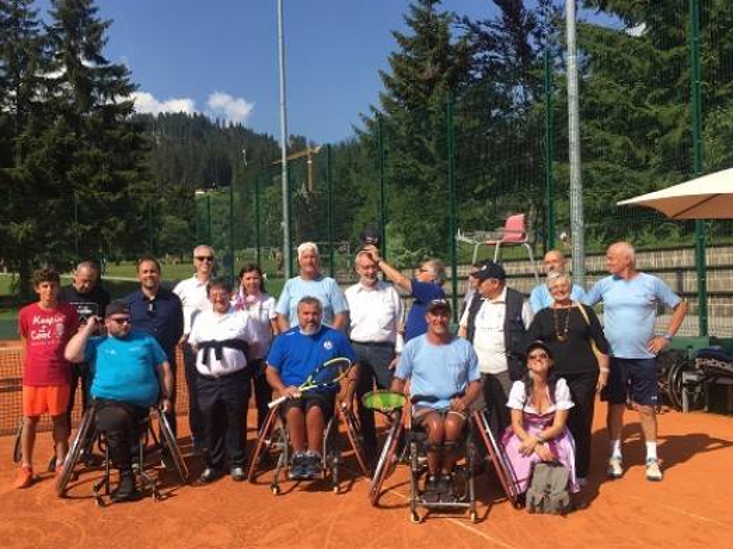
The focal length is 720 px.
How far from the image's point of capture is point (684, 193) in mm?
5823

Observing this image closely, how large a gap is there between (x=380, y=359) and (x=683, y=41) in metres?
6.38

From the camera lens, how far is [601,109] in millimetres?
10085

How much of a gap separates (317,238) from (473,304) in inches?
361

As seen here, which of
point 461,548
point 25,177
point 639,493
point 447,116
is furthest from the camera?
point 25,177

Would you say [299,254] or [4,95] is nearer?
[299,254]

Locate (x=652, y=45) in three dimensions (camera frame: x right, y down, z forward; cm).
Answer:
(405, -325, 1031)

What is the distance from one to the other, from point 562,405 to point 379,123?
331 inches

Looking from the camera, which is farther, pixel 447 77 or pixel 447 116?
pixel 447 77

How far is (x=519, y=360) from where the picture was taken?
16.4 feet

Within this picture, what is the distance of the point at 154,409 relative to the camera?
522 cm

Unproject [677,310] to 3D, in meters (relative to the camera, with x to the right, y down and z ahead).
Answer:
(2.29, 0.26, 5.37)

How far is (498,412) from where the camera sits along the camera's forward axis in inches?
203

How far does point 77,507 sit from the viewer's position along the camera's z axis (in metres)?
4.87

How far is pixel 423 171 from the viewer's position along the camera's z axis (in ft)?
37.9

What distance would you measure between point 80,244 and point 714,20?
1703cm

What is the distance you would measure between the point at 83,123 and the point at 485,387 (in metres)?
29.0

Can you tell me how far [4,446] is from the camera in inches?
268

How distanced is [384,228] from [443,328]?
7675mm

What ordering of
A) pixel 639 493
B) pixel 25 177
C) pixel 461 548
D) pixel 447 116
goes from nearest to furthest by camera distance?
pixel 461 548 → pixel 639 493 → pixel 447 116 → pixel 25 177

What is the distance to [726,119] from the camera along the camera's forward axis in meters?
8.48

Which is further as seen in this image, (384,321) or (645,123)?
(645,123)

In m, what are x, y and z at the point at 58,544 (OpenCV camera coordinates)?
(-1.84, 1.61, 4.27)
